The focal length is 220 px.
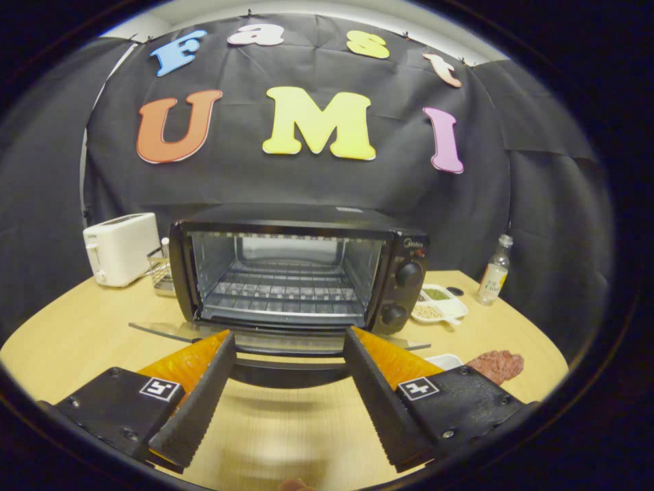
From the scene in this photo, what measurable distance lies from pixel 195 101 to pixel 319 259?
721 mm

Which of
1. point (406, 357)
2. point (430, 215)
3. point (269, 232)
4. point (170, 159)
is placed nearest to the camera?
point (406, 357)

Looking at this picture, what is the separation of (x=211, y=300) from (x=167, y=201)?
0.48m

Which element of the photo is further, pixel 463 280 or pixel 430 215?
pixel 430 215

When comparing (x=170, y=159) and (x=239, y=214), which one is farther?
(x=170, y=159)

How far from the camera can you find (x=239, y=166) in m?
0.57

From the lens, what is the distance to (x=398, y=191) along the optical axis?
68.1 cm

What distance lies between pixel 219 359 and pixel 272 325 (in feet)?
0.69

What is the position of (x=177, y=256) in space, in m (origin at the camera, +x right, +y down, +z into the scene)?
(-0.186, 0.015, 0.229)

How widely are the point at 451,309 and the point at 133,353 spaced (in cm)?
59.2

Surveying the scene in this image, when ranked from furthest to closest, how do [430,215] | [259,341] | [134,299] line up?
[430,215] > [134,299] > [259,341]

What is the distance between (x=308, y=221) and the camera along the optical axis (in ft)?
0.84

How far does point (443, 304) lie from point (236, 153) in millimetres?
719

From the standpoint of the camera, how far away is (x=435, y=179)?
0.69 m

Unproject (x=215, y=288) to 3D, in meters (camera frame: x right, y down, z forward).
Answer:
(-0.181, 0.083, 0.322)

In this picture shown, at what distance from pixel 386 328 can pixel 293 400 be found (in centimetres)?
17.6

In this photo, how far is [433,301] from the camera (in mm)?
433

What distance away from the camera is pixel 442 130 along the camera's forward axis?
2.084ft

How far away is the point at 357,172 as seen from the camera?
2.122ft

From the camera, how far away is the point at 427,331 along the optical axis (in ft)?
1.15

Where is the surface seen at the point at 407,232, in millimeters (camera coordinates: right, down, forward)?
(101, -18, 262)

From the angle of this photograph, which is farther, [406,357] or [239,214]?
[239,214]

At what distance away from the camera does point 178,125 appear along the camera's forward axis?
483 mm
